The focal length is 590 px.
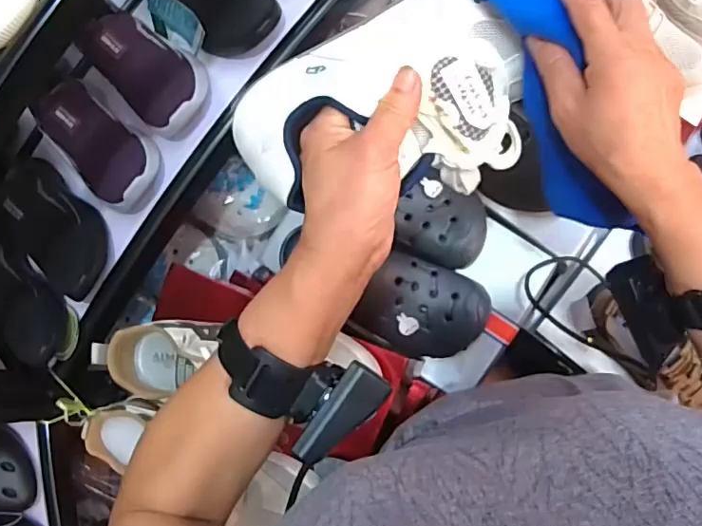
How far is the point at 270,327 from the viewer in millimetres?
317

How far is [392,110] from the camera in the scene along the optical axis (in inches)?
12.46

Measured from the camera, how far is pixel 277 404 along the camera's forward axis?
328 mm

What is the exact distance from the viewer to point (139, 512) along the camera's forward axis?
0.307m

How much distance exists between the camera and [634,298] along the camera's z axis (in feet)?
1.115

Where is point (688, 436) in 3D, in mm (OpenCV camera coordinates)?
(142, 75, 211)

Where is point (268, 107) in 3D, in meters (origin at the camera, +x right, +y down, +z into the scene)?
(-0.051, -0.094, 0.344)

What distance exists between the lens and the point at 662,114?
0.926ft

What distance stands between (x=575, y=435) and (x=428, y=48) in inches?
8.96

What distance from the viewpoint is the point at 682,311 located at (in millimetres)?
306

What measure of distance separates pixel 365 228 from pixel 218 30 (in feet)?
1.287

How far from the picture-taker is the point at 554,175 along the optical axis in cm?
37.0

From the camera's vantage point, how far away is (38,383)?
637 mm

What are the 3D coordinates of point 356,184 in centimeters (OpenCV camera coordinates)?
(0.3, -4.1, 30.4)
